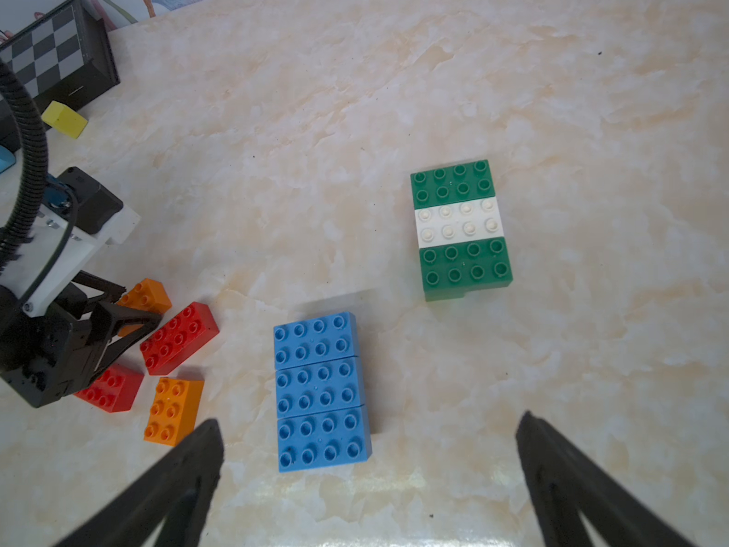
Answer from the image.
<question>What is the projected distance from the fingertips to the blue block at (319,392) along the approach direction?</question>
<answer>4.0 inches.</answer>
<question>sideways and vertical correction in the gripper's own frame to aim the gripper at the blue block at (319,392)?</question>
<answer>1.6 inches left and 3.5 inches down.</answer>
